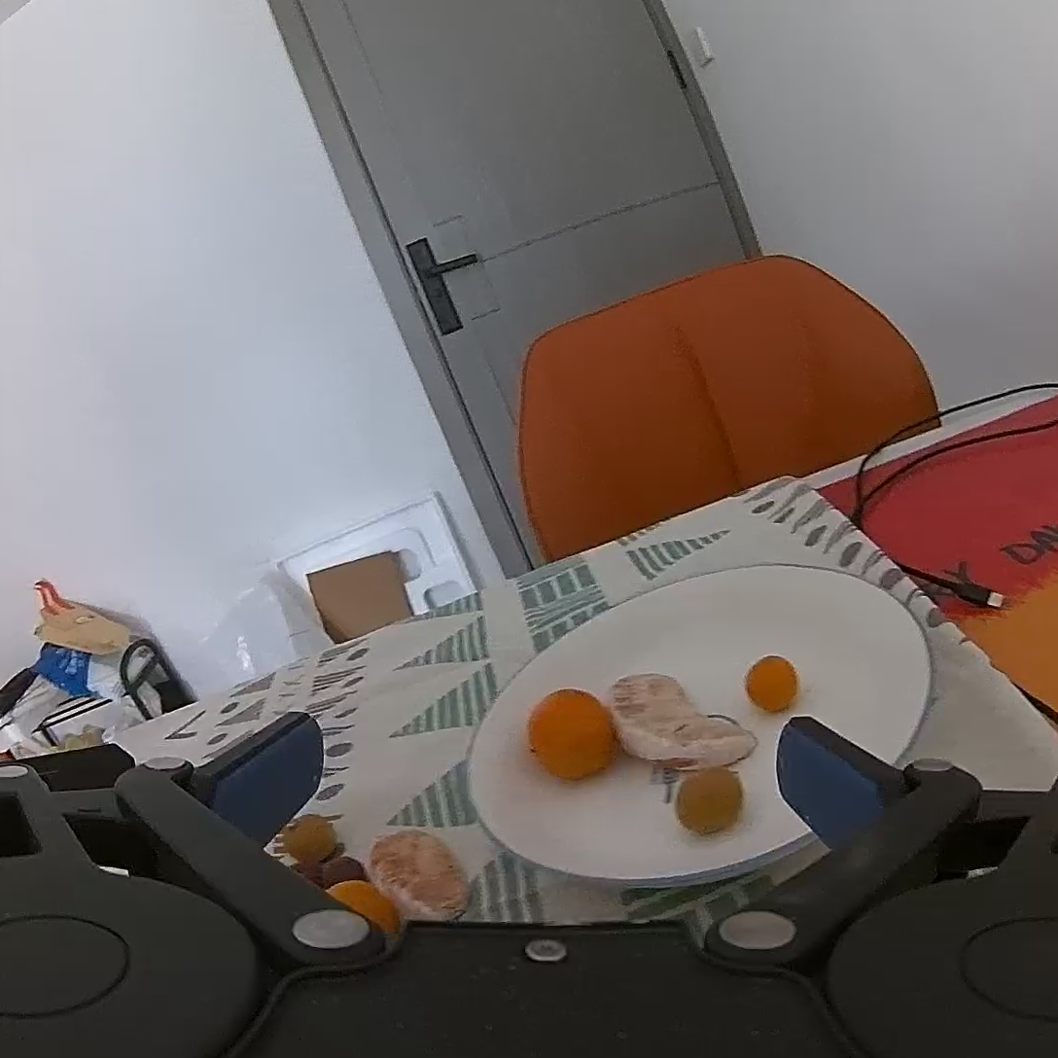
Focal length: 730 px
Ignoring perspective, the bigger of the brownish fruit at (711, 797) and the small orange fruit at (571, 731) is the small orange fruit.
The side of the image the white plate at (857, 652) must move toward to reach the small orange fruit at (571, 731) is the left.
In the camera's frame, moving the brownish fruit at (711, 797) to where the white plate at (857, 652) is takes 0.075 m to the right, 0.048 m up and 0.040 m forward.
